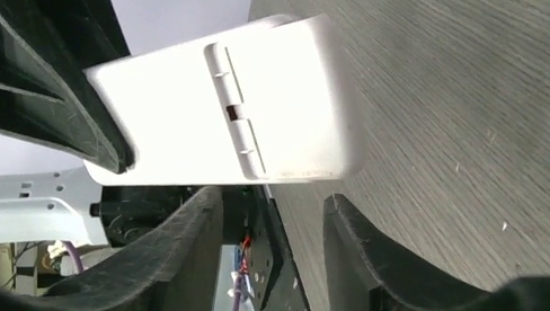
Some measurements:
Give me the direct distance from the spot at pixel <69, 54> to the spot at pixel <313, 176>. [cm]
Approximately 11.5 centimetres.
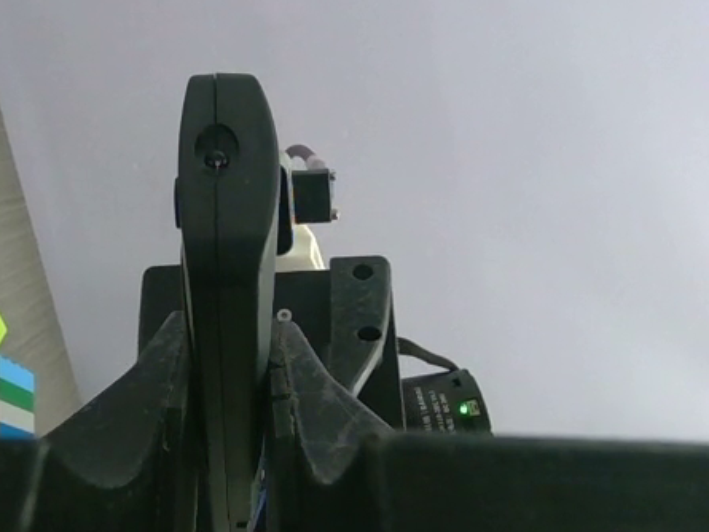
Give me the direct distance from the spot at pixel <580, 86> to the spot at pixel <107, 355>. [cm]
Approximately 63.7 centimetres.
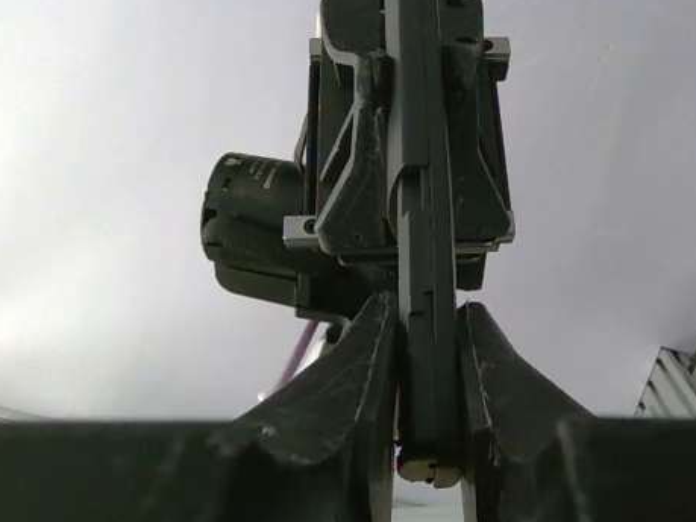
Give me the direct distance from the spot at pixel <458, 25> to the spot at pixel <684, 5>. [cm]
Approximately 51.0 centimetres.
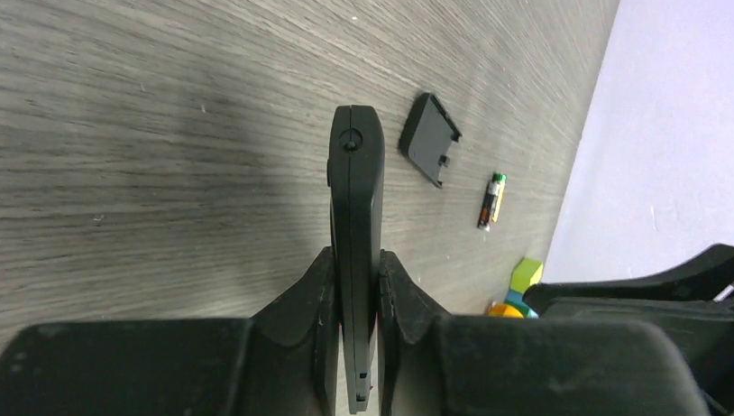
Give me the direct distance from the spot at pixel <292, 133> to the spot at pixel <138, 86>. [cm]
Approximately 5.7 centimetres.
